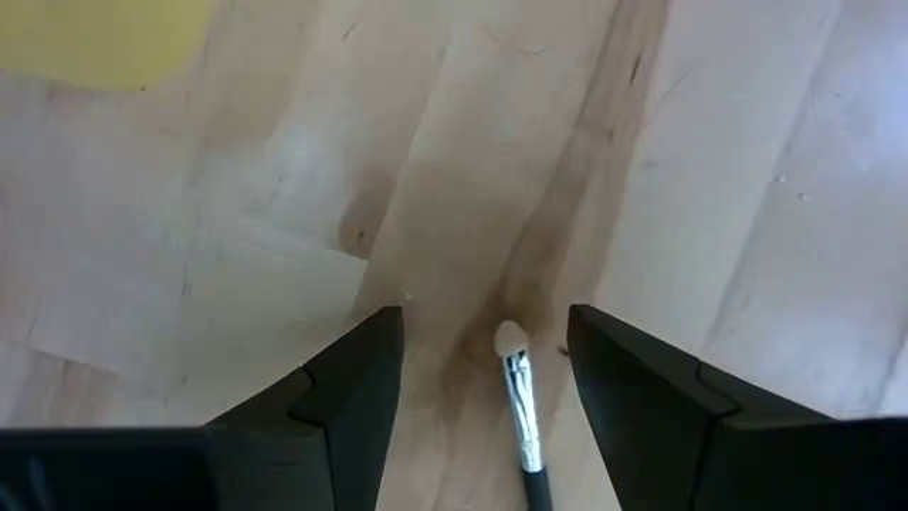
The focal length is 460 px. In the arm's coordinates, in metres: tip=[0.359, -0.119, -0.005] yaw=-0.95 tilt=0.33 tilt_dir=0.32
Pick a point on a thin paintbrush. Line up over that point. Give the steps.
Thin paintbrush: at (521, 413)
Spot straight below the gripper: (491, 324)
Offset right in the picture ≈ 0.007 m
Offset up in the picture ≈ -0.022 m
Picture right, in the arm's axes = (cos(yaw), sin(yaw)) = (cos(-0.95), sin(-0.95)) = (0.582, -0.813)
Picture up, in the arm's axes = (-sin(yaw), cos(yaw)) = (0.813, 0.582)
Move = offset right · picture right + offset up · picture up = 0.007 · (0.582, -0.813) + (-0.022) · (0.813, 0.582) = (-0.014, -0.018) m
Goal = tip + move = (0.359, -0.119) + (-0.014, -0.018) = (0.345, -0.137) m
Length of the move = √((-0.014)² + (-0.018)²) = 0.023 m
Lined up already (within 0.02 m)? 0.023 ≥ 0.02, so no
